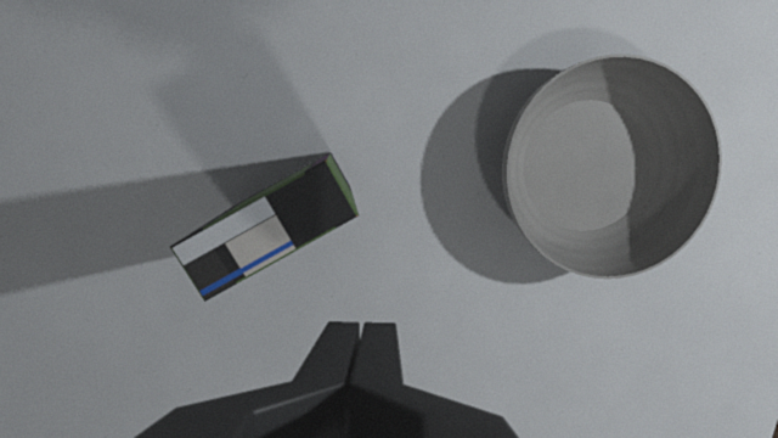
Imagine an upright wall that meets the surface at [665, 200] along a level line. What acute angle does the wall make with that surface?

43 deg

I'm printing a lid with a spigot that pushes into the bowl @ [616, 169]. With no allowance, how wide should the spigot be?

10.6cm

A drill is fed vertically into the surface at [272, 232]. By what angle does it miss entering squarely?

0 deg

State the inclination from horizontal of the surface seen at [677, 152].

50 deg

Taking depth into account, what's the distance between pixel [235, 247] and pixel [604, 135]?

21.4cm

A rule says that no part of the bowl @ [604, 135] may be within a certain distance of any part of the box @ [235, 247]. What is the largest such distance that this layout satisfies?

7.4cm

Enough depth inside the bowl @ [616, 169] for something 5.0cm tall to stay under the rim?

no

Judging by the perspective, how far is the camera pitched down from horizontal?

80 deg

